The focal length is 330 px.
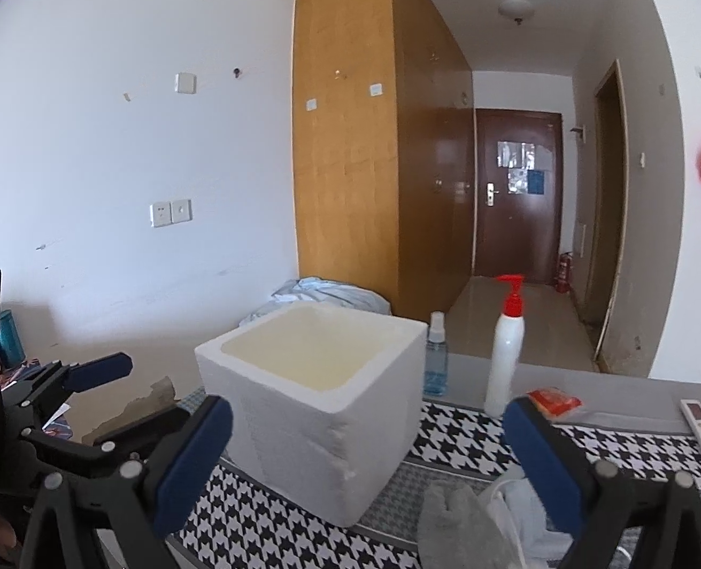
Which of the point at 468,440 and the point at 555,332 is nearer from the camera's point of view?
the point at 468,440

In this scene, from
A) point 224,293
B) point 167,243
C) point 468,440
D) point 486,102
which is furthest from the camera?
point 486,102

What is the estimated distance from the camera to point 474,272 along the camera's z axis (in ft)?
12.41

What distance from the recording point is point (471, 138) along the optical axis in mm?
3226

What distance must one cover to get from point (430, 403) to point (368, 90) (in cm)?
142.9

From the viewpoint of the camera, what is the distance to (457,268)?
2.90 metres

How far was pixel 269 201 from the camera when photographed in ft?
5.10

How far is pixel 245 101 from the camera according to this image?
4.245 ft

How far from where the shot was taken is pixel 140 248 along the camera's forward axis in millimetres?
997

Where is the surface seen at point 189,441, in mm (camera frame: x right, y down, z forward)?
(-47, 44, 78)

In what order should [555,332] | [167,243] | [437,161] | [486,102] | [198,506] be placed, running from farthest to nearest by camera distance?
[486,102]
[555,332]
[437,161]
[167,243]
[198,506]

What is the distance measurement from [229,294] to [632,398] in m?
1.46

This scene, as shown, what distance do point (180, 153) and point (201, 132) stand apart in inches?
5.37

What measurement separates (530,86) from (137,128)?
12.579 feet

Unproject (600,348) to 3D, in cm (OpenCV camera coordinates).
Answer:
(168.0, 40.4, 170.8)

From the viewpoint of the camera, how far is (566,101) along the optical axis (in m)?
2.69

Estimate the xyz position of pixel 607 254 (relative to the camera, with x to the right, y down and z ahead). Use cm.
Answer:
(209.2, -28.5, 207.6)

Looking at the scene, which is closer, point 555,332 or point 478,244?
point 555,332

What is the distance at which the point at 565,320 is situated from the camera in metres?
2.40

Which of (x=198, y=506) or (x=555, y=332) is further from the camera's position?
(x=555, y=332)

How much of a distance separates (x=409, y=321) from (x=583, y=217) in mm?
3254

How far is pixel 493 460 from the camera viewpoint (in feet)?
1.07

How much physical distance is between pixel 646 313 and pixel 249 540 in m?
1.74
